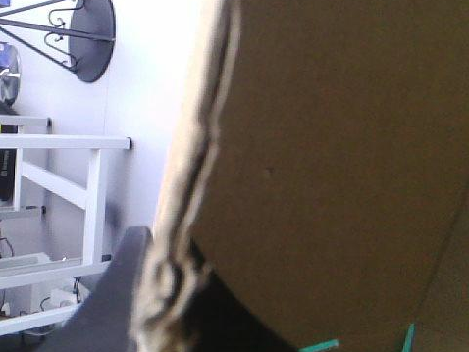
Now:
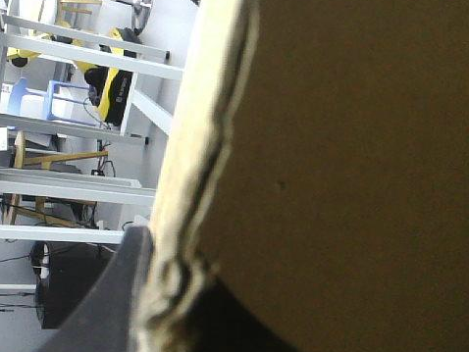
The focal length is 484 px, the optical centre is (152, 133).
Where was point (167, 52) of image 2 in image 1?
[48, 119]
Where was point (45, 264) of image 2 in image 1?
out of view
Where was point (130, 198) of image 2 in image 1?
[46, 274]
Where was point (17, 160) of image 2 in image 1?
out of view
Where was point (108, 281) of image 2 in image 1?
on the gripper
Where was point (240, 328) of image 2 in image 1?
on the gripper
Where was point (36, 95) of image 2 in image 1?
out of view
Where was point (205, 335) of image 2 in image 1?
on the gripper
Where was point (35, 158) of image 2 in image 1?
out of view
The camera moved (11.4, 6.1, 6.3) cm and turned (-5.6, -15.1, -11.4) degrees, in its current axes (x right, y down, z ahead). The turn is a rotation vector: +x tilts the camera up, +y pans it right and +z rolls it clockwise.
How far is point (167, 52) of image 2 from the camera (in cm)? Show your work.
Match in image 1: (48, 119)
Lens distortion: small
Without the rotation = (48, 119) rotated by (5.6, 15.1, 11.4) degrees = (186, 65)
Disparity in x = 186 - 167 = 19 px
Pixels from centre = 186 - 152 = 34 px
Depth = (focal length × move right - pixels from centre × move ahead) / disparity = (484 × 11.4 - 34 × 6.3) / 19 = (5517.6 - 214.2) / 19 = 5303.4 / 19 = 279.1 cm
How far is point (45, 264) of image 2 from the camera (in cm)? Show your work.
Match in image 1: out of view, so can't triangulate
Estimated depth ≈ 219.2 cm
